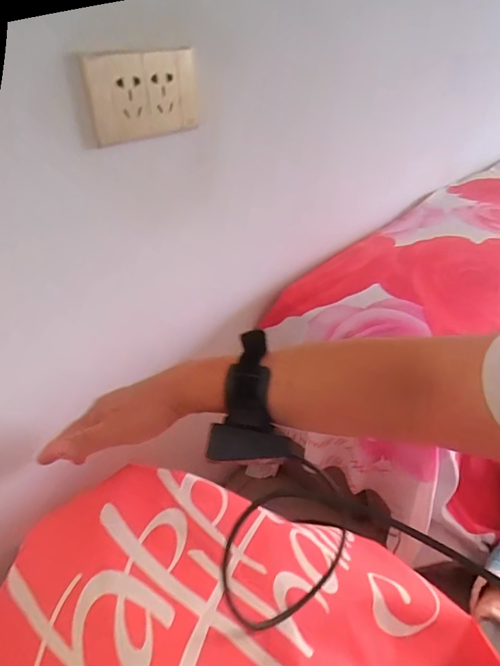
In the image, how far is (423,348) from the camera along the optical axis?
33.6 cm

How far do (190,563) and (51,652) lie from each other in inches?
4.44

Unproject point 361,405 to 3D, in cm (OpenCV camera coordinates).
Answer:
(8.8, 5.7, 35.2)

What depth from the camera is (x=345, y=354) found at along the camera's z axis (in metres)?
0.35

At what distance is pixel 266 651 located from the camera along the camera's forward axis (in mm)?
333

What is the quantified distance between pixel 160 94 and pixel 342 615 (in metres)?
0.49

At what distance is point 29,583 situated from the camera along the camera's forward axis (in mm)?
354

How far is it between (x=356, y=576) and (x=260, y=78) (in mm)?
826

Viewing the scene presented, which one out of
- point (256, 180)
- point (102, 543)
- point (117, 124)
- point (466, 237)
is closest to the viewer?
point (102, 543)

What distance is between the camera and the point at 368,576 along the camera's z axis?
0.42m

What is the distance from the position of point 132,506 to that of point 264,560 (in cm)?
12.5

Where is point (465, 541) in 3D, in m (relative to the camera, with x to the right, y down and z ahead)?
(0.282, 0.274, 0.584)

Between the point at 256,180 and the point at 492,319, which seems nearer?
the point at 492,319

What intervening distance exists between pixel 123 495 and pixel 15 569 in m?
0.10

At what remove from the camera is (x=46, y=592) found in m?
0.35

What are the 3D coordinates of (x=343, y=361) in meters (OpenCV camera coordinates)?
(0.074, 0.022, 0.352)

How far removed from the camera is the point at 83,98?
37.7 centimetres

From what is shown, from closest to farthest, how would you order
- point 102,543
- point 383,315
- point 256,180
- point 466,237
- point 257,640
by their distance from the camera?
point 257,640 → point 102,543 → point 383,315 → point 466,237 → point 256,180

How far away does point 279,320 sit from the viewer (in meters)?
0.64

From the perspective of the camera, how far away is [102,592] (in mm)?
338

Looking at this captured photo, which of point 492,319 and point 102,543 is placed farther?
point 492,319

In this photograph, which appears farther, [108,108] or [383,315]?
[383,315]

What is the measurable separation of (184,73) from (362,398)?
34.3 cm
